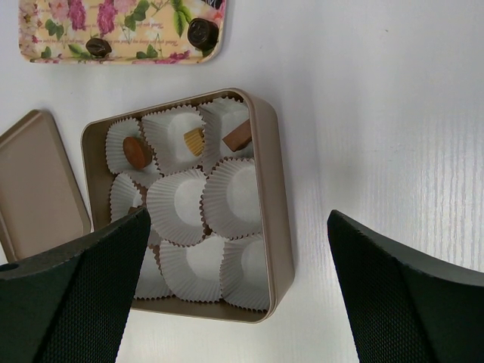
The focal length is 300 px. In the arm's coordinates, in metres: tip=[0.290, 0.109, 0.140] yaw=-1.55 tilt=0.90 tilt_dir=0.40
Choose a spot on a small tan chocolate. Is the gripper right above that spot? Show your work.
Small tan chocolate: pixel (194, 140)
Spot straight below the gripper: (300, 194)
Gap right in the image ≈ -0.096 m
Gap up in the image ≈ 0.049 m
Image right, in the arm's axes = (cos(yaw), sin(yaw)) = (cos(-1.55), sin(-1.55)) = (0.021, -1.000)
Image up, in the arm's axes = (-sin(yaw), cos(yaw)) = (1.000, 0.021)
Move = gap right * image right + gap up * image up = -0.096 * (0.021, -1.000) + 0.049 * (1.000, 0.021) = (0.047, 0.097) m
New position = tip + move = (0.290, 0.109) + (0.047, 0.097) = (0.337, 0.206) m
Distance to move = sqrt(0.047^2 + 0.097^2) = 0.108 m
Lined up (within 0.02 m)? 0.108 >= 0.02, so no
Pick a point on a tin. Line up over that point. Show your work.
Tin: pixel (277, 204)
Spot straight below the gripper: (300, 194)
Gap right in the image ≈ -0.012 m
Gap up in the image ≈ -0.007 m
Image right, in the arm's axes = (cos(yaw), sin(yaw)) = (cos(-1.55), sin(-1.55)) = (0.021, -1.000)
Image up, in the arm's axes = (-sin(yaw), cos(yaw)) = (1.000, 0.021)
Move = gap right * image right + gap up * image up = -0.012 * (0.021, -1.000) + (-0.007) * (1.000, 0.021) = (-0.007, 0.012) m
New position = tip + move = (0.290, 0.109) + (-0.007, 0.012) = (0.283, 0.121) m
Distance to move = sqrt((-0.007)^2 + 0.012^2) = 0.014 m
Lined up before the move (within 0.02 m)? 0.014 < 0.02, so yes
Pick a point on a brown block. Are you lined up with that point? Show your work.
Brown block: pixel (237, 137)
Spot straight below the gripper: (300, 194)
Gap right in the image ≈ -0.050 m
Gap up in the image ≈ 0.050 m
Image right, in the arm's axes = (cos(yaw), sin(yaw)) = (cos(-1.55), sin(-1.55)) = (0.021, -1.000)
Image up, in the arm's axes = (-sin(yaw), cos(yaw)) = (1.000, 0.021)
Move = gap right * image right + gap up * image up = -0.050 * (0.021, -1.000) + 0.050 * (1.000, 0.021) = (0.049, 0.051) m
New position = tip + move = (0.290, 0.109) + (0.049, 0.051) = (0.339, 0.160) m
Distance to move = sqrt(0.049^2 + 0.051^2) = 0.071 m
Lined up (within 0.02 m)? 0.071 >= 0.02, so no
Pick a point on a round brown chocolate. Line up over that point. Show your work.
Round brown chocolate: pixel (138, 151)
Spot straight below the gripper: (300, 194)
Gap right in the image ≈ -0.165 m
Gap up in the image ≈ 0.038 m
Image right, in the arm's axes = (cos(yaw), sin(yaw)) = (cos(-1.55), sin(-1.55)) = (0.021, -1.000)
Image up, in the arm's axes = (-sin(yaw), cos(yaw)) = (1.000, 0.021)
Move = gap right * image right + gap up * image up = -0.165 * (0.021, -1.000) + 0.038 * (1.000, 0.021) = (0.035, 0.166) m
New position = tip + move = (0.290, 0.109) + (0.035, 0.166) = (0.325, 0.275) m
Distance to move = sqrt(0.035^2 + 0.166^2) = 0.170 m
Lined up before the move (within 0.02 m)? 0.170 >= 0.02, so no
